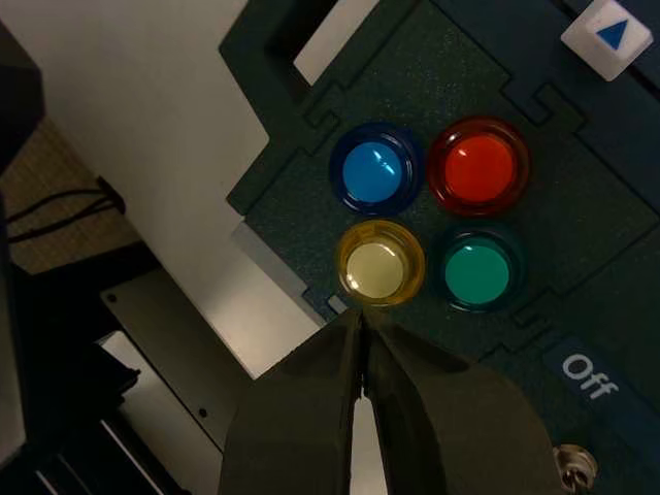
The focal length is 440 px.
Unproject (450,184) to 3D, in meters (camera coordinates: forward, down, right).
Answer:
(0.136, -0.020, 0.037)

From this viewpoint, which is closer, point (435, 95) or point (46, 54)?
point (435, 95)

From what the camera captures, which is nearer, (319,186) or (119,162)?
(319,186)

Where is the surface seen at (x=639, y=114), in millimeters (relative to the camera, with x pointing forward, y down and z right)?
(123, -38, 88)

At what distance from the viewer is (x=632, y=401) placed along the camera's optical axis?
0.14 m

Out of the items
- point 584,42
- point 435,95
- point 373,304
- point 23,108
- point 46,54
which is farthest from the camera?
point 46,54

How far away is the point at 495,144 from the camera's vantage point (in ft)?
0.43

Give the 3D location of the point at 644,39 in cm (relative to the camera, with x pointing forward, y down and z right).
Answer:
(10.7, -5.2, 7.8)

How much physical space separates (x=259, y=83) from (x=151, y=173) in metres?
0.15

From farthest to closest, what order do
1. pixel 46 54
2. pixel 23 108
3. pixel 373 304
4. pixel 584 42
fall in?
pixel 46 54
pixel 23 108
pixel 373 304
pixel 584 42

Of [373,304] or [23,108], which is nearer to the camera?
[373,304]

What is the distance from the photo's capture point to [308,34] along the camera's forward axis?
0.17 metres

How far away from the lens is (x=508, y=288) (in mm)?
140

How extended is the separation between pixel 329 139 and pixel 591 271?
9.5cm

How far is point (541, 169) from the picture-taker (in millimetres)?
134

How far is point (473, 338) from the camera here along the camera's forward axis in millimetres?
153

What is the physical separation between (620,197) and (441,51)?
7.0 cm

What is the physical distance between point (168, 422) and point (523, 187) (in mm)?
379

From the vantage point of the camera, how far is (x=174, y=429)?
398 mm

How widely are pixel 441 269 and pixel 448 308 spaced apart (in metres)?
0.02

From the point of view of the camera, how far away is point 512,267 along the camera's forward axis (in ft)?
0.46

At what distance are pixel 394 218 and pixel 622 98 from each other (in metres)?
0.07

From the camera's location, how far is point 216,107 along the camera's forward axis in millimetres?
255
